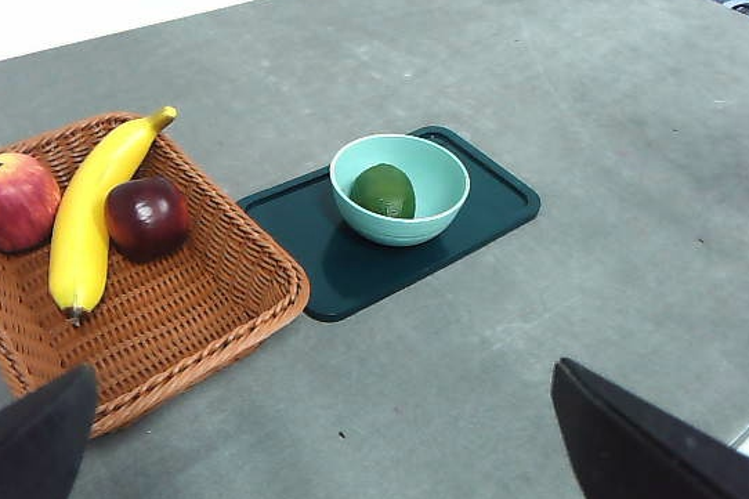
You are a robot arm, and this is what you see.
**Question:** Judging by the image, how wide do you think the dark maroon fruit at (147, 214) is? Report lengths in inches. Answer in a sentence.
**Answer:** The dark maroon fruit at (147, 214) is approximately 2.4 inches in width.

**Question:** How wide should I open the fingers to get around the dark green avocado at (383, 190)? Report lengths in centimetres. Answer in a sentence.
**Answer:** Measured across, the dark green avocado at (383, 190) comes to 5.4 centimetres.

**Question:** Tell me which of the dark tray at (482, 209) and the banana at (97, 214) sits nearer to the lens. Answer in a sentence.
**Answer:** Looking at the dark tray at (482, 209) and the banana at (97, 214), what sits nearer the lens is the banana.

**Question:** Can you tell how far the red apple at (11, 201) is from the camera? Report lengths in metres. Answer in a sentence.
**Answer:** Seen from the camera, the red apple at (11, 201) lies at a depth of 0.479 metres.

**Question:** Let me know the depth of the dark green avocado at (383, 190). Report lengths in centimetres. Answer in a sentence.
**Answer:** The dark green avocado at (383, 190) has a depth from the camera of 54.3 centimetres.

